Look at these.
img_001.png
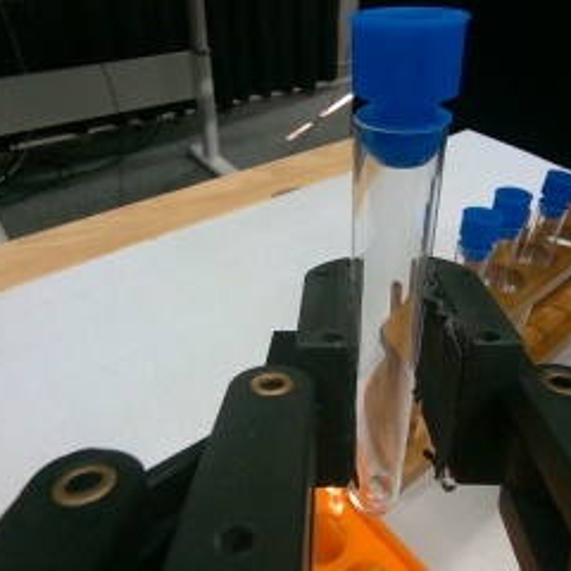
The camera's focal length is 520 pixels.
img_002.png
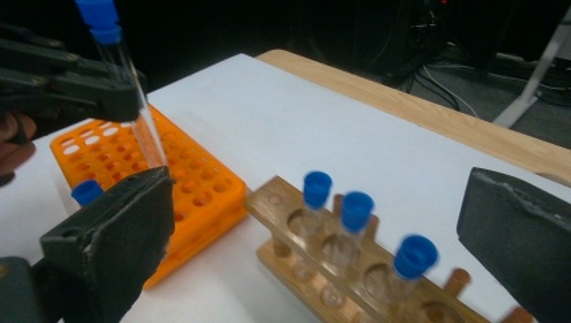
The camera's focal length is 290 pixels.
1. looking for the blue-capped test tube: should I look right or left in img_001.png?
Right.
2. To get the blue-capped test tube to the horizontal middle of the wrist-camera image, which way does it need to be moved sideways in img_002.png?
Right.
